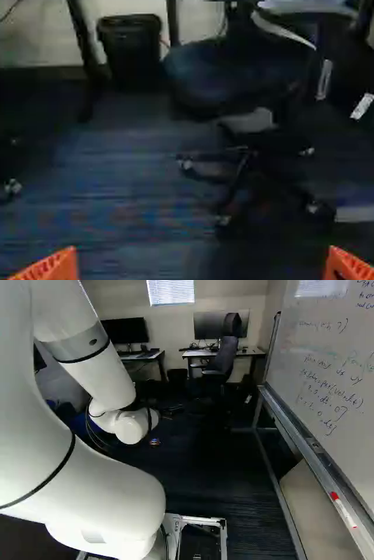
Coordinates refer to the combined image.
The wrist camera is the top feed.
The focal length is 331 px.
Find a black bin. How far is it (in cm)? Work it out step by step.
Position in the image: (130, 52)
Edge pixels: (128, 16), (128, 92)
Size in the image = 92 − 16 = 76 px
Actual size ≈ 44.9 cm
Distance from the camera = focal length × actual size / size in the image = 331 × 44.9 / 76 = 195.6 cm
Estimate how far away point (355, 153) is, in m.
1.60
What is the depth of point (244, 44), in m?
1.19
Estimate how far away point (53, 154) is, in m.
1.69
